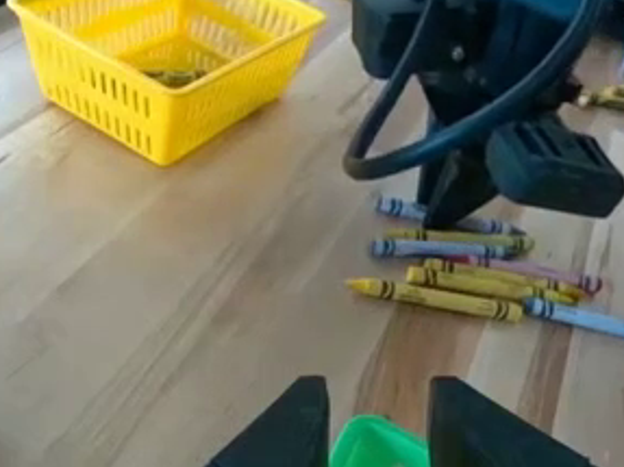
which one closer to camera, pixel 590,96 or pixel 1,66? Answer in a sentence.
=> For pixel 590,96 versus pixel 1,66, closer to the camera is pixel 1,66.
which one closer to camera, pixel 622,85 or pixel 609,463? Answer in a sentence.
=> For pixel 622,85 versus pixel 609,463, closer to the camera is pixel 609,463.
which one closer to camera, pixel 192,92 or pixel 535,20? Answer in a sentence.
=> For pixel 192,92 versus pixel 535,20, closer to the camera is pixel 535,20.
Please tell me the depth of pixel 220,194 as seen from the camera. Answer in a sentence.
=> The camera sees pixel 220,194 at a depth of 382 mm.
For the log: distance between pixel 590,96 and pixel 535,20? Answer in a sentence.
=> The distance separating pixel 590,96 and pixel 535,20 is roughly 306 mm.
